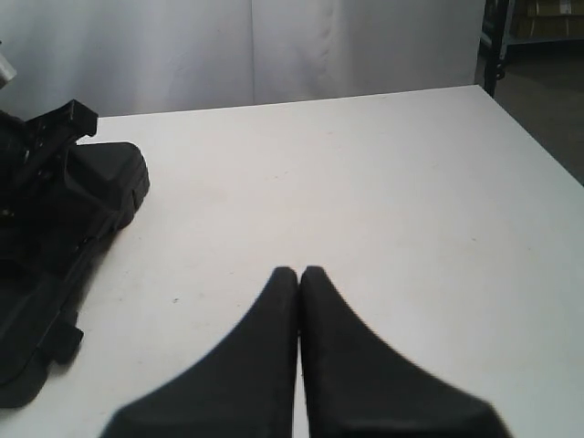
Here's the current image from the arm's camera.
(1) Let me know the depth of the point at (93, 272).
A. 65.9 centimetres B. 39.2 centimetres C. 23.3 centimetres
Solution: B.
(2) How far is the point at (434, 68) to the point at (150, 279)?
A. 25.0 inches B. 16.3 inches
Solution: A.
